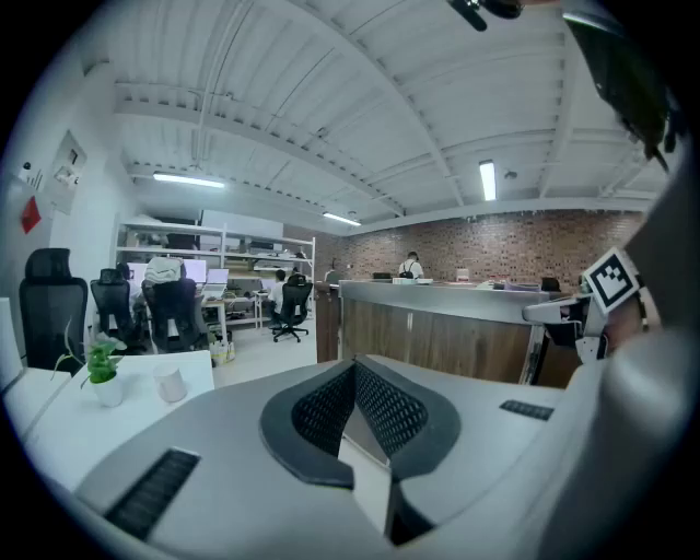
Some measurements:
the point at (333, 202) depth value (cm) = 390
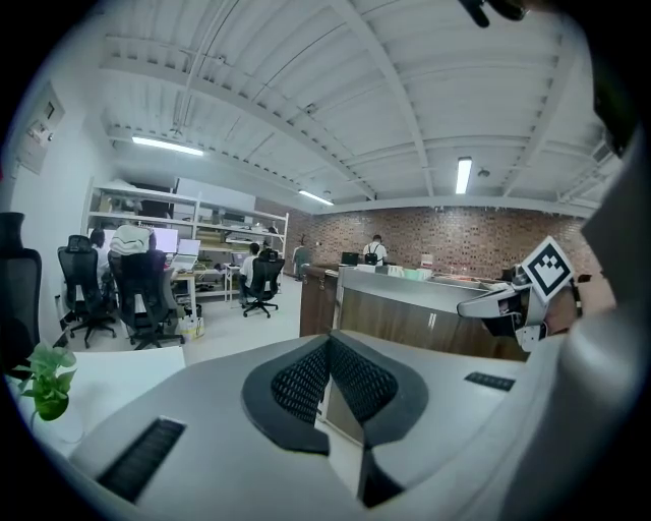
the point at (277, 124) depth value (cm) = 161
